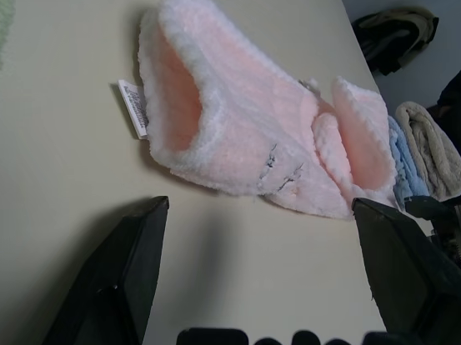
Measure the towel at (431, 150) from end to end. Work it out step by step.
Real span: about 16.7 cm
Endpoints: (405, 103), (456, 196)
Apparent span = sqrt((456 - 405)^2 + (196 - 103)^2) = 106 px
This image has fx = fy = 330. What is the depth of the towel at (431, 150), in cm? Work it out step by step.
Depth = focal length * real span / apparent span = 330 * 16.7 / 106 = 52.0 cm
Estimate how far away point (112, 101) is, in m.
0.13
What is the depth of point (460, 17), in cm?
169.7
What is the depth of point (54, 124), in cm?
10.9
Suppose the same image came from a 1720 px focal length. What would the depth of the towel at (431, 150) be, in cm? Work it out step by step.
Depth = focal length * real span / apparent span = 1720 * 16.7 / 106 = 271.0 cm
